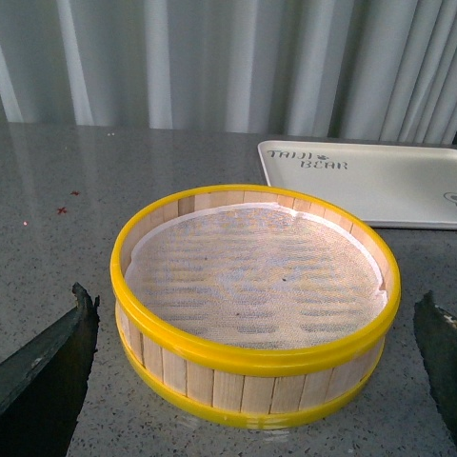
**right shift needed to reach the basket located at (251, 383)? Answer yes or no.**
Yes

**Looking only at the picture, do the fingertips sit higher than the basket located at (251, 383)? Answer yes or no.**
Yes

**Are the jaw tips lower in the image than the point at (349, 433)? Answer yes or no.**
No

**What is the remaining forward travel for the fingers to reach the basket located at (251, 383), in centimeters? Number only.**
6.6

